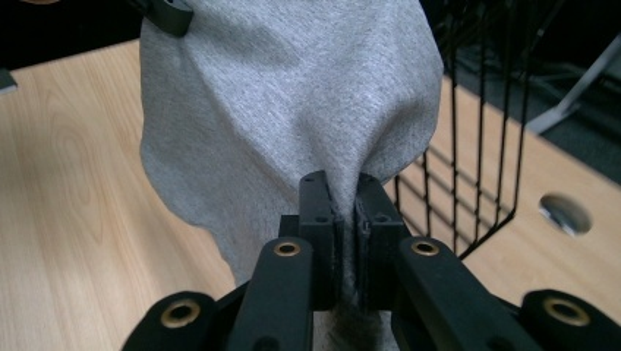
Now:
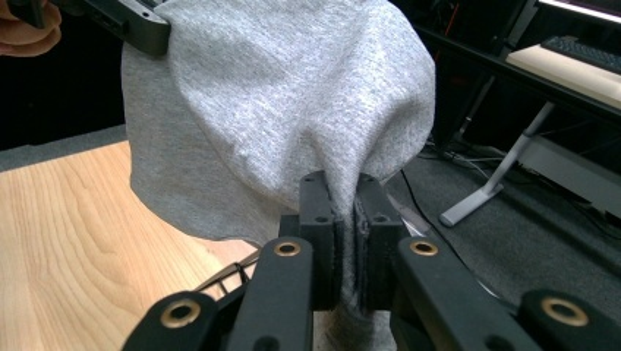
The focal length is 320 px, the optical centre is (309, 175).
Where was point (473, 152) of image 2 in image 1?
[543, 72]
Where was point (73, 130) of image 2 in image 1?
hidden
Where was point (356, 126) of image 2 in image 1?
moved
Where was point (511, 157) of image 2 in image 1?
[598, 67]
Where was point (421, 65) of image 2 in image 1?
moved
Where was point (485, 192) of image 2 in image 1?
[558, 112]
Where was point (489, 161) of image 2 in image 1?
[563, 80]
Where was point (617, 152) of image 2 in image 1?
out of view
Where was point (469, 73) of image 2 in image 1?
out of view
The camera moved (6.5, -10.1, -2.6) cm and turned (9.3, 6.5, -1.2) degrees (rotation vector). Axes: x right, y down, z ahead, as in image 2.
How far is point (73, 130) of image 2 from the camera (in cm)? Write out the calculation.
In image 1: hidden, so can't triangulate
Depth ≈ 148.6 cm
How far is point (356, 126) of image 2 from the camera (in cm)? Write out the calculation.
In image 1: it moved, so can't triangulate
Depth ≈ 9.8 cm
